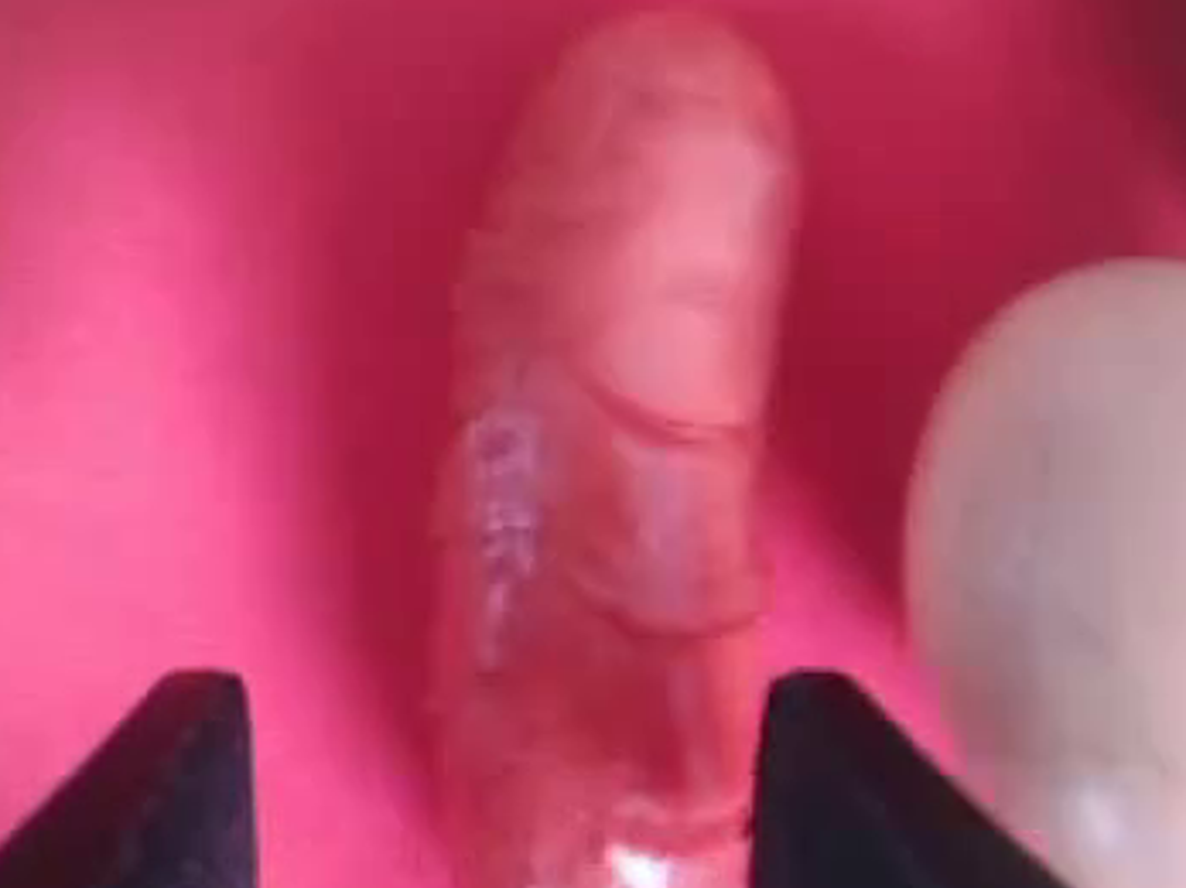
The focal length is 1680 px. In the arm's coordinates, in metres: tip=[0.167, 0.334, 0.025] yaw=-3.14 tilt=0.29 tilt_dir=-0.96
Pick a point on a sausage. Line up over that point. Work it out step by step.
Sausage: at (610, 428)
Where the gripper would land: (547, 715)
Gap right in the picture ≈ 0.004 m
Gap up in the picture ≈ 0.023 m
Picture right, in the arm's axes = (cos(yaw), sin(yaw)) = (cos(-3.14), sin(-3.14)) = (-1.000, -0.002)
Picture up, in the arm's axes = (-sin(yaw), cos(yaw)) = (0.002, -1.000)
Move = gap right × picture right + gap up × picture up = 0.004 × (-1.000, -0.002) + 0.023 × (0.002, -1.000) = (-0.004, -0.023) m
New position = tip + move = (0.167, 0.334) + (-0.004, -0.023) = (0.163, 0.311) m
Distance to move = √((-0.004)² + (-0.023)²) = 0.023 m
Lined up to begin with (within 0.02 m)? 0.023 ≥ 0.02, so no
